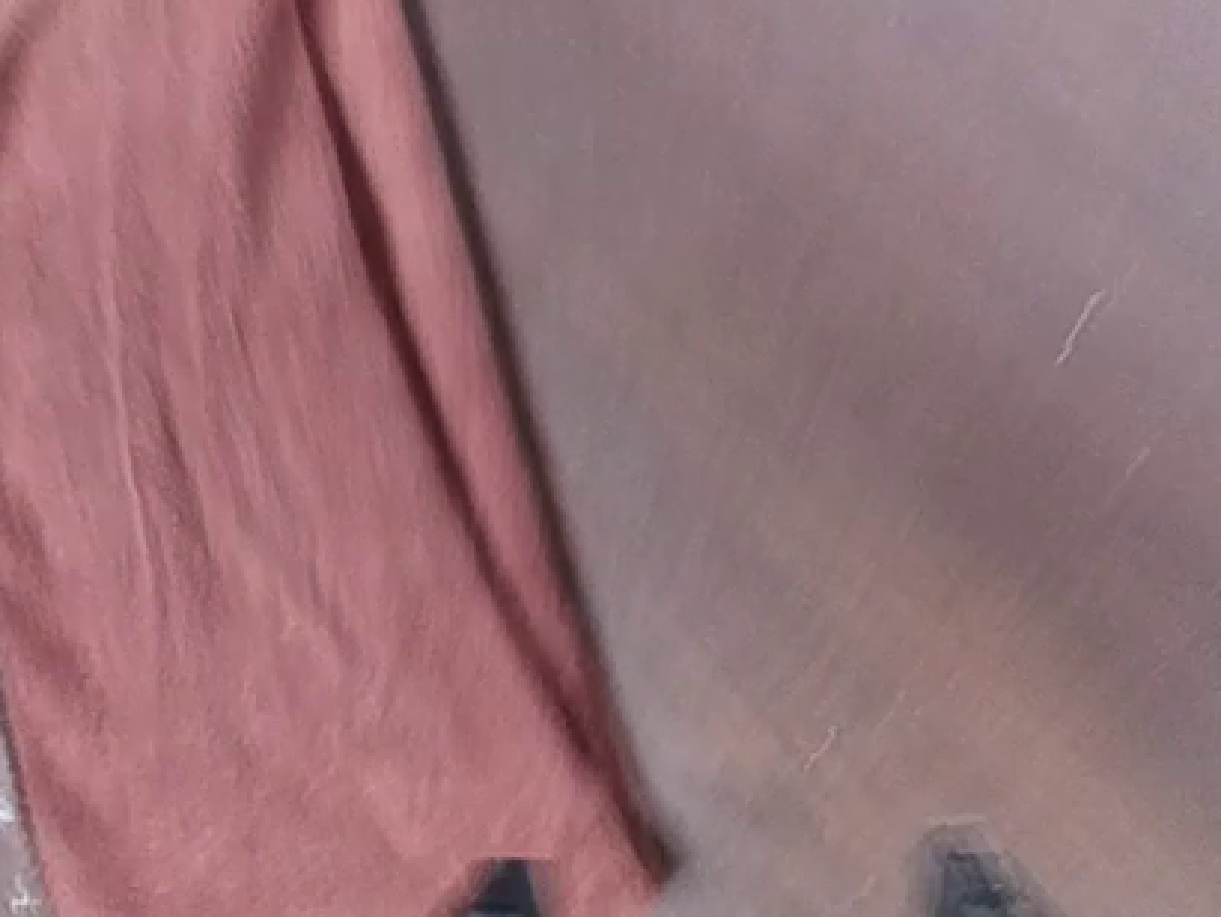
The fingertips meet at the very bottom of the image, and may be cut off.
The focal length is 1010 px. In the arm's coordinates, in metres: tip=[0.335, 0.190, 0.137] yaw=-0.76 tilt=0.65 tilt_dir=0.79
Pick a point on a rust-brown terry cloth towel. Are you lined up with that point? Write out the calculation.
Rust-brown terry cloth towel: at (302, 683)
Spot straight below the gripper: (730, 747)
Offset right in the picture ≈ -0.099 m
Offset up in the picture ≈ 0.011 m
Picture right, in the arm's axes = (cos(yaw), sin(yaw)) = (cos(-0.76), sin(-0.76)) = (0.725, -0.689)
Picture up, in the arm's axes = (-sin(yaw), cos(yaw)) = (0.689, 0.725)
Move = offset right · picture right + offset up · picture up = -0.099 · (0.725, -0.689) + 0.011 · (0.689, 0.725) = (-0.064, 0.076) m
Target = tip + move = (0.335, 0.190) + (-0.064, 0.076) = (0.271, 0.266) m
Distance to move = √((-0.064)² + 0.076²) = 0.099 m
Lined up (within 0.02 m)? 0.099 ≥ 0.02, so no
